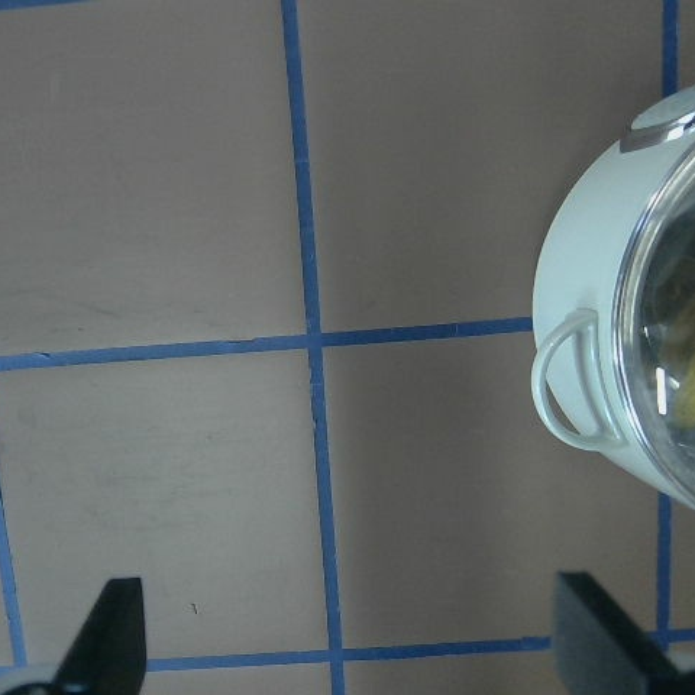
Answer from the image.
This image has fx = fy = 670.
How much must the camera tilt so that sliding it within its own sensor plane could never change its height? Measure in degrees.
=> 9 degrees.
